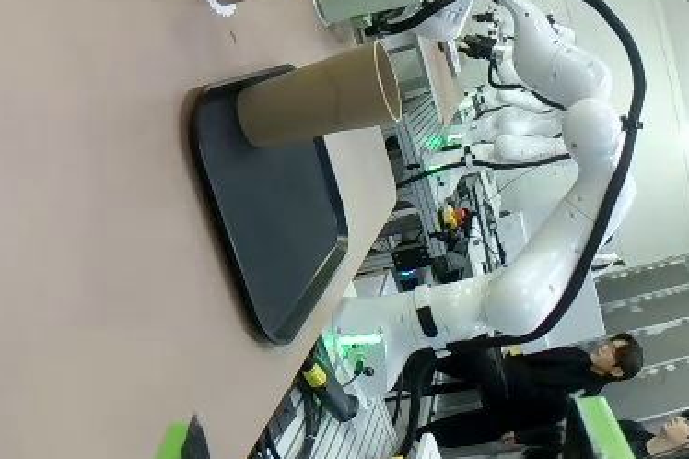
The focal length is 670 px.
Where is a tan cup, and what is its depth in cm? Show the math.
Position in the image: (347, 91)
Edge pixels: (306, 64), (328, 131)
Size in pixels = sqrt((328 - 306)**2 + (131 - 64)**2) = 71 px
Physical size ~ 7.0 cm
Distance from the camera = focal length * physical size / size in pixels = 670 * 7.0 / 71 = 66.1 cm
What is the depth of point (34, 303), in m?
0.346
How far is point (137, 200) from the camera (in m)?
0.477
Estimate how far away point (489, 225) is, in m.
3.115
